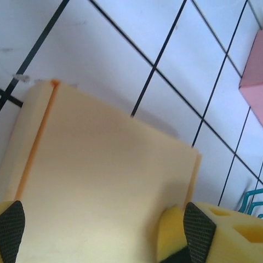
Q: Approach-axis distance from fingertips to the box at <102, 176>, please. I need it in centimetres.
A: about 4.7 cm
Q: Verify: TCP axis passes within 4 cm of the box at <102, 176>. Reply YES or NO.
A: YES
